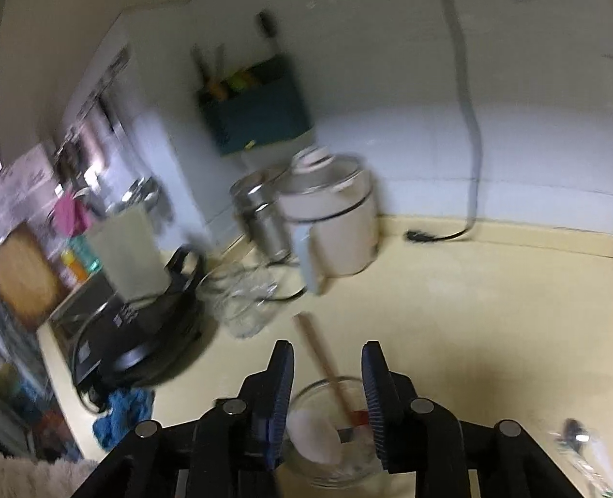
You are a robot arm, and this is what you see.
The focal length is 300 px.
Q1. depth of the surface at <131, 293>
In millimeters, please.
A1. Roughly 493 millimeters.

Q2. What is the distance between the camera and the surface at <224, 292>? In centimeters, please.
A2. Roughly 49.2 centimeters.

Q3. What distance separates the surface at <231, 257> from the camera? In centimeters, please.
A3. Roughly 70.6 centimeters.

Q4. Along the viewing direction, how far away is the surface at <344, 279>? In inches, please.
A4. Roughly 21.8 inches.

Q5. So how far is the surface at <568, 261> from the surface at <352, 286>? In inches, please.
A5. Roughly 16.5 inches.

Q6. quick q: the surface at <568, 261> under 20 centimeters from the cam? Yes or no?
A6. No.

